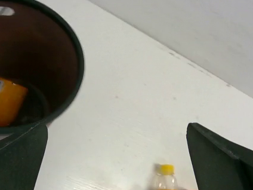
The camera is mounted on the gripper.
fingertip plane to the bin at pixel [77, 63]: 0.16 m
the bin at pixel [77, 63] offset from gripper (L/R): left: 0.06 m
